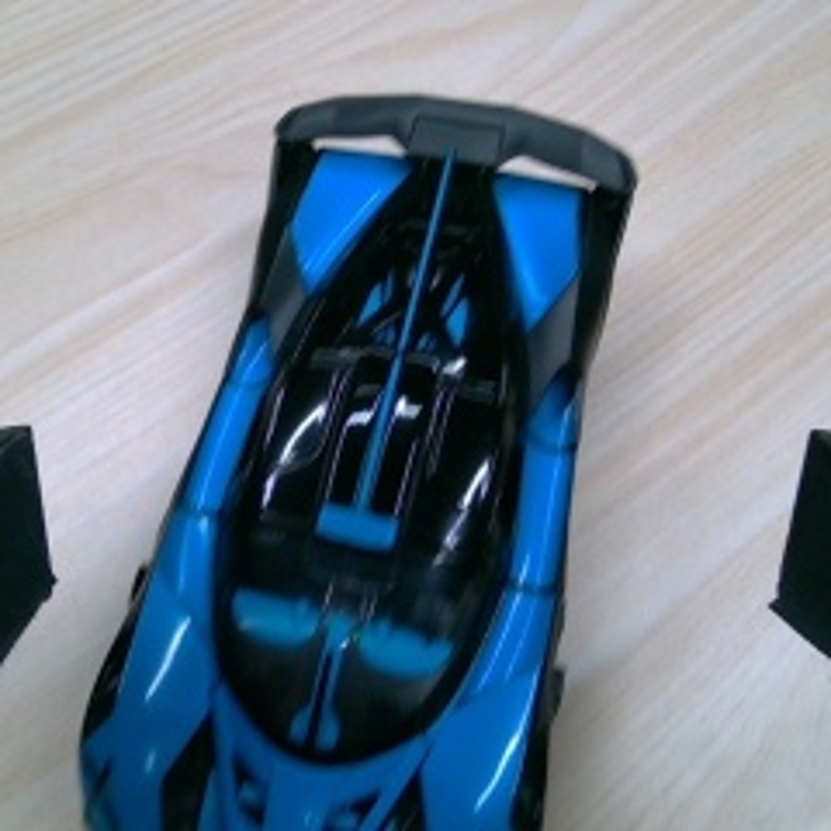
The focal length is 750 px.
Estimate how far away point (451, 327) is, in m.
0.129
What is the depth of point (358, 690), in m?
0.108
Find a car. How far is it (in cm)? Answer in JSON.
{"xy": [327, 690], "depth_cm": 10.8}
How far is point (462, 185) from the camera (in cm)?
13.8
